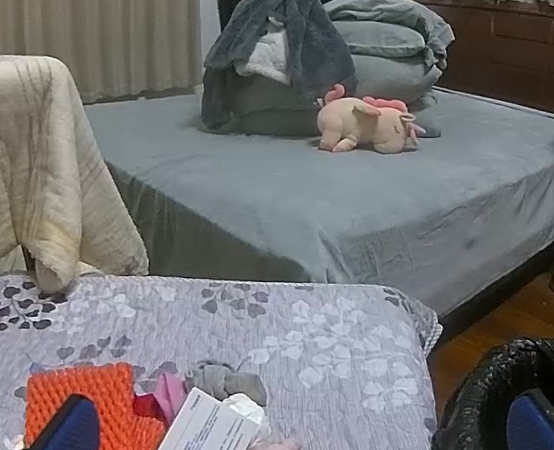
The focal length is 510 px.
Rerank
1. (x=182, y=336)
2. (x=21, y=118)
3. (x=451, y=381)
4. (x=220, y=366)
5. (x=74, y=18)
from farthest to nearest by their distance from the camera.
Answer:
(x=74, y=18), (x=451, y=381), (x=21, y=118), (x=182, y=336), (x=220, y=366)

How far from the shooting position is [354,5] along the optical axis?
62.68 inches

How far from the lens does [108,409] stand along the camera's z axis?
0.338 metres

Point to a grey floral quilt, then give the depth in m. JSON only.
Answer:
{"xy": [346, 348], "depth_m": 0.521}

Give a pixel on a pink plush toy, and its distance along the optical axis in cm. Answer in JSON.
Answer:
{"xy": [370, 124], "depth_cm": 141.6}

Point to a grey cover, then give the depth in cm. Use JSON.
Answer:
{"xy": [346, 182], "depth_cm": 114.8}

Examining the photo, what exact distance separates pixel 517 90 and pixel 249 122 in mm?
1512

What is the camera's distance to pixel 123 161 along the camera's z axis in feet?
4.642

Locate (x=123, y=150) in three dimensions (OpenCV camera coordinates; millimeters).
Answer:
(-465, -226, 1482)

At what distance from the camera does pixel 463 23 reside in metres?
2.518

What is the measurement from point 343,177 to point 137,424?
0.915m

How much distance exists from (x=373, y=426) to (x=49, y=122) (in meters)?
0.543

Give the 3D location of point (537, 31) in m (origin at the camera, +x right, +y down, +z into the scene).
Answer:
(1.303, -1.005, 2.202)

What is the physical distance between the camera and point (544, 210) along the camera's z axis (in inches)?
58.90

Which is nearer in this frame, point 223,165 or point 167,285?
point 167,285

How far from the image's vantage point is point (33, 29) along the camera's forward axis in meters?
2.216

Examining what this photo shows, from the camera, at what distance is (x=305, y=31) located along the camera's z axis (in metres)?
1.557

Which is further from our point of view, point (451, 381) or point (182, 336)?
point (451, 381)

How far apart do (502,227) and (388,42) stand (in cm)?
69.6

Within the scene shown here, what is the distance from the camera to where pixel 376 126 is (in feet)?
4.639
